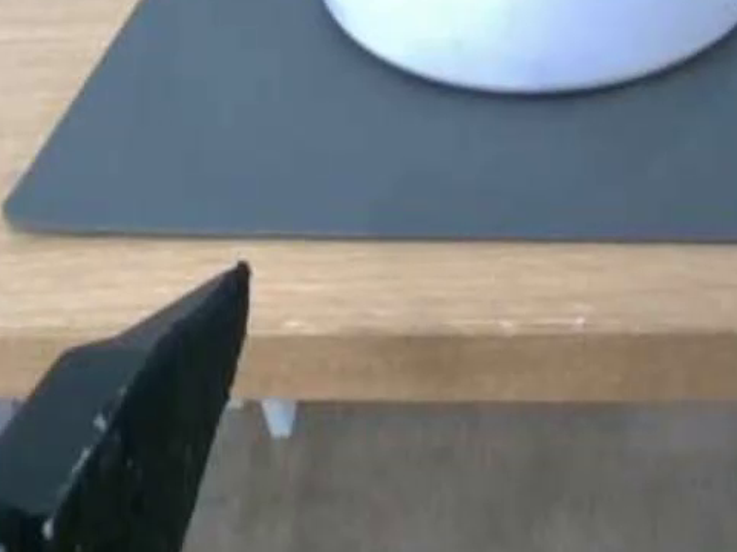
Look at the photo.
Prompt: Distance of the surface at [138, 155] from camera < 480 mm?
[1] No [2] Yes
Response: 2

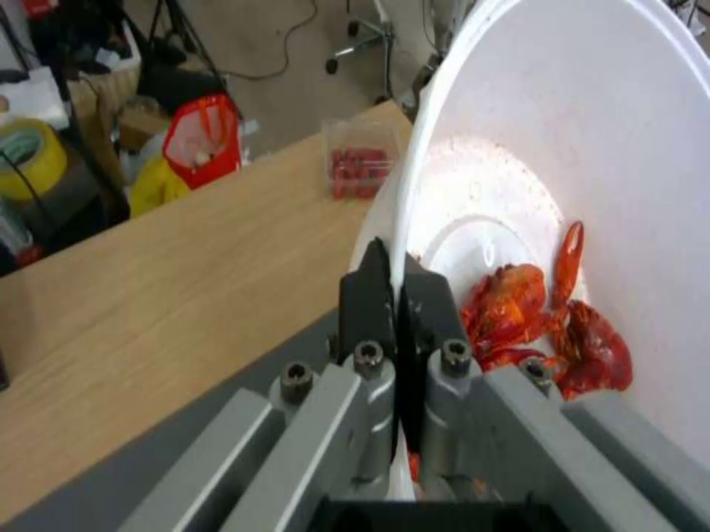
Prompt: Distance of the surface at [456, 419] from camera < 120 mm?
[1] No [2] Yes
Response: 2

